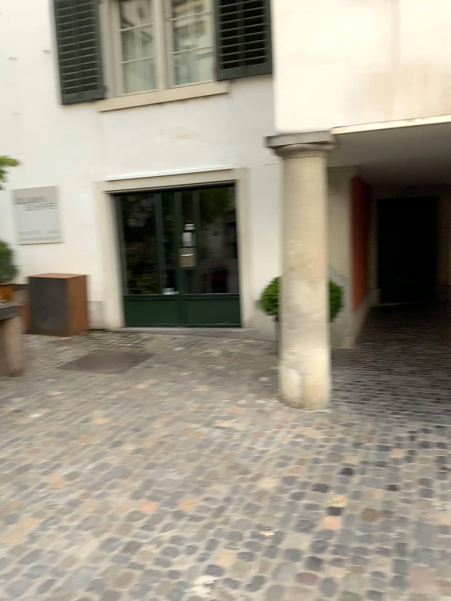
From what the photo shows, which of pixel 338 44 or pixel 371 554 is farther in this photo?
pixel 338 44

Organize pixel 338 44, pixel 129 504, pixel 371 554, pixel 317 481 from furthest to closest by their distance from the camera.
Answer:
pixel 338 44, pixel 317 481, pixel 129 504, pixel 371 554

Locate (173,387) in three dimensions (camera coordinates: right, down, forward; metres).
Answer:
(-0.49, 0.83, 4.68)

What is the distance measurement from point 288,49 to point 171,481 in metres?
3.26

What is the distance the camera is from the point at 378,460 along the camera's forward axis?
127 inches

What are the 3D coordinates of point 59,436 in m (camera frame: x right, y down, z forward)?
(-1.21, 1.00, 3.62)

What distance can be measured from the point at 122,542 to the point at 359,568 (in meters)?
1.11

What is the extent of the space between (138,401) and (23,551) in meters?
1.98

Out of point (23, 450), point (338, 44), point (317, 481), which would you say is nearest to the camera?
point (317, 481)

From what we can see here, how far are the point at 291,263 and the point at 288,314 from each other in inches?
16.9

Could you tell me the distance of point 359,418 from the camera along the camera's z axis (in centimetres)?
393

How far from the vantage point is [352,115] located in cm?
378

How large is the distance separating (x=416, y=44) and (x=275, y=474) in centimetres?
312

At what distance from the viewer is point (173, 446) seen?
3.46 meters

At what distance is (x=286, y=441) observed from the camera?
3.54 meters

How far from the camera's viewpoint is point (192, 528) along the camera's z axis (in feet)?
8.30

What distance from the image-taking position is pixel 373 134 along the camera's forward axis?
378cm

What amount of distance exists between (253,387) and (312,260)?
53.5 inches

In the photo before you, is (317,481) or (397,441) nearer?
(317,481)

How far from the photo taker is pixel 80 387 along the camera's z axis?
185 inches

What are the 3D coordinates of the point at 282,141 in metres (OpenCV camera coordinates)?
(0.43, -1.23, 3.90)

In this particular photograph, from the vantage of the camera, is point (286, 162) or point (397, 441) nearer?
point (397, 441)

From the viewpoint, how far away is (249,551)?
2344mm
